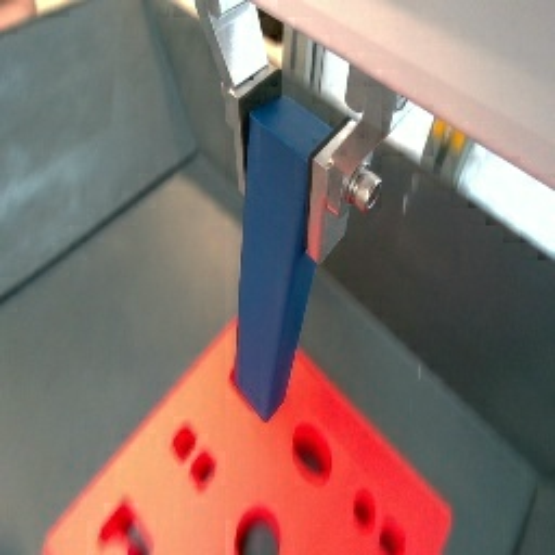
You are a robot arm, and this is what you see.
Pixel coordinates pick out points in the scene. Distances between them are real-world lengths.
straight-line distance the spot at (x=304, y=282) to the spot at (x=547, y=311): 0.253 metres
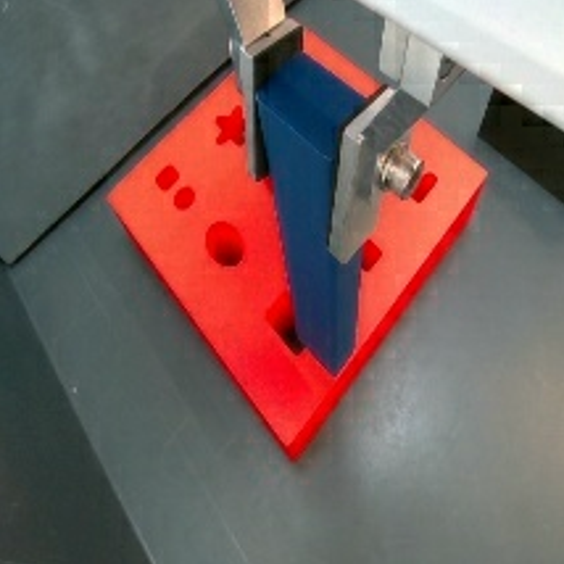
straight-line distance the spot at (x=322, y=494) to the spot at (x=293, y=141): 0.229 metres
